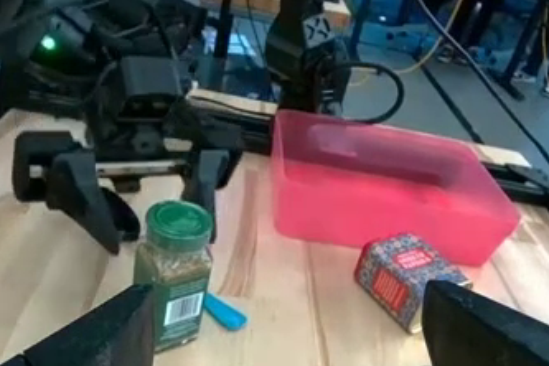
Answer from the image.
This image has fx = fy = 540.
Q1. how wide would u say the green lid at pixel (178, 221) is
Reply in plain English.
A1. The estimated width of the green lid at pixel (178, 221) is 41 mm.

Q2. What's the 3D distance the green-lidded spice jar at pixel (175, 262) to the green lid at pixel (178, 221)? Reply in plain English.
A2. The green-lidded spice jar at pixel (175, 262) and the green lid at pixel (178, 221) are 27 mm apart.

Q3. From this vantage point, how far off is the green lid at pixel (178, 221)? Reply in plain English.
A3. From the lens, the green lid at pixel (178, 221) is about 350 mm away.

